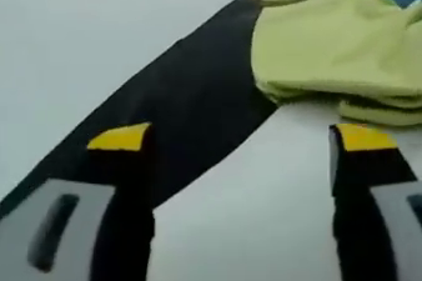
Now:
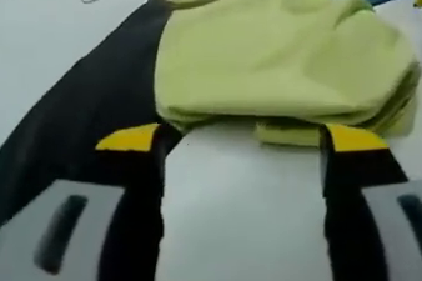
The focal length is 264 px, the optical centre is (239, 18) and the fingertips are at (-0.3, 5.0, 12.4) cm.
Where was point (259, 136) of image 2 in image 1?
[341, 111]
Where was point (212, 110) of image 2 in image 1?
[305, 87]
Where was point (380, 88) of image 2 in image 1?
out of view
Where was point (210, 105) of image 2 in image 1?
[303, 83]
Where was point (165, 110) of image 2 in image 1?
[264, 85]
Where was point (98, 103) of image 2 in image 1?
[200, 76]
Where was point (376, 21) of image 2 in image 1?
out of view
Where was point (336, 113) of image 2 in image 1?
[402, 95]
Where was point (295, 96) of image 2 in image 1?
[370, 81]
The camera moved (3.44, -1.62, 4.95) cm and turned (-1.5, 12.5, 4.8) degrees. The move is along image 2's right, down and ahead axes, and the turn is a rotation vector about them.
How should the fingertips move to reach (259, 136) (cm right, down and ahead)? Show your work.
Same point in image 1: (341, 111)
Lens distortion: large, but it mostly cancels out here
Without the rotation = (341, 111) rotated by (1.5, -12.5, -4.8) degrees = (285, 92)
Parallax in y = 92 - 136 = -44 px
Pixels from centre = 92 - 18 = 74 px
Depth = (focal length · move down - pixels from centre · move ahead) / parallax = (264 · (-1.62) - 74 · 4.95) / (-44) = (-427.68 - 366.3) / (-44) = -793.98 / (-44) = 18.0 cm
Right of the camera ≈ 1.5 cm
Down from the camera ≈ 8.7 cm
From the fingertips = (right, down, depth) - fingertips = (1.5, 8.7, 18.0) - (-0.3, 5.0, 12.4) = (1.8, 3.7, 5.6) cm
Between the fingers? no
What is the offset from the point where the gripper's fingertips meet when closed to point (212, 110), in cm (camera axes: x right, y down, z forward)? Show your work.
Same point in image 1: (305, 87)
Lens distortion: too large to triangulate
Depth ≈ 18.7 cm
Right of the camera ≈ -2.0 cm
Down from the camera ≈ 6.9 cm
From the fingertips = (right, down, depth) - fingertips = (-2.0, 6.9, 18.7) - (-0.3, 5.0, 12.4) = (-1.7, 1.9, 6.3) cm
Between the fingers? no
